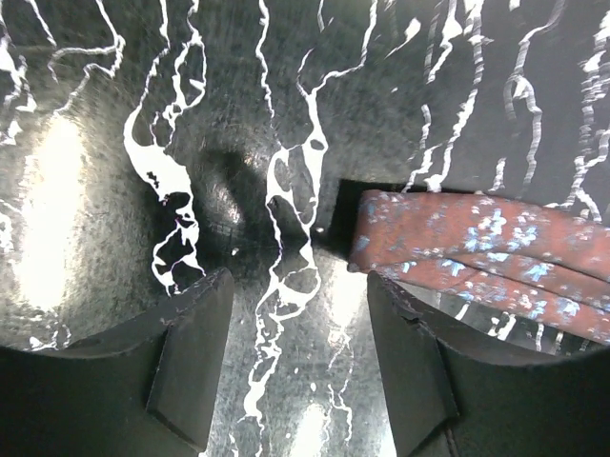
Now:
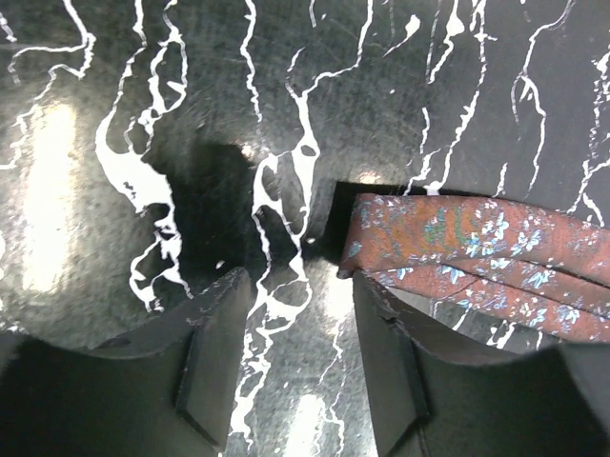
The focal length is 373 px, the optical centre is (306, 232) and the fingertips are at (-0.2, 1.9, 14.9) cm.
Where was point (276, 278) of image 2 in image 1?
[287, 266]
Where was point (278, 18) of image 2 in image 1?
[290, 22]
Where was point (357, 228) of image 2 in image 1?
[365, 223]
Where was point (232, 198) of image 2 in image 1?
[246, 189]
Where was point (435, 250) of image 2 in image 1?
[437, 245]
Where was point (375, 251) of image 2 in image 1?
[381, 245]
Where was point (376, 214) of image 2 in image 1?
[382, 209]
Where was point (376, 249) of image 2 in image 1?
[383, 243]
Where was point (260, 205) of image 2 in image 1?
[273, 195]
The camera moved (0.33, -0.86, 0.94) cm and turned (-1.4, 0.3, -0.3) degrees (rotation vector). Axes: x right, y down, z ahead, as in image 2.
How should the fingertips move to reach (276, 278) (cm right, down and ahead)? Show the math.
In image 1: (287, 266)
Lens distortion: small
Without the rotation = (287, 266) rotated by (1.4, -0.3, 0.3) degrees = (285, 257)
Parallax in y = 257 - 278 = -21 px
Pixels from centre = 257 - 232 = 25 px
Depth = (focal length * move down - pixels from centre * move ahead) / parallax = (373 * (-0.86) - 25 * 0.94) / (-21) = (-320.78 - 23.5) / (-21) = -344.28 / (-21) = 16.4 cm
Right of the camera = (x - centre x) * depth / focal length = (276 - 306) * 16.4 / 373 = -1.3 cm
Down from the camera = (y - centre y) * depth / focal length = (278 - 232) * 16.4 / 373 = 2.0 cm
Offset = (right, down, depth) - fingertips = (-1.3, 2.0, 16.4) - (-0.2, 1.9, 14.9) = (-1.1, 0.1, 1.5) cm
Between the fingers? maybe
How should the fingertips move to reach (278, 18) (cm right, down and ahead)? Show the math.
In image 1: (290, 22)
Lens distortion: small
Without the rotation = (290, 22) rotated by (1.4, -0.3, 0.3) degrees = (289, 10)
Parallax in x = 289 - 278 = 11 px
Pixels from centre = 289 - 306 = -17 px
Depth = (focal length * move right - pixels from centre * move ahead) / parallax = (373 * 0.33 - (-17) * 0.94) / 11 = (123.09 - (-15.98)) / 11 = 139.07 / 11 = 12.6 cm
Right of the camera = (x - centre x) * depth / focal length = (278 - 306) * 12.6 / 373 = -0.9 cm
Down from the camera = (y - centre y) * depth / focal length = (18 - 232) * 12.6 / 373 = -7.2 cm
Offset = (right, down, depth) - fingertips = (-0.9, -7.2, 12.6) - (-0.2, 1.9, 14.9) = (-0.7, -9.1, -2.3) cm
Between the fingers? no
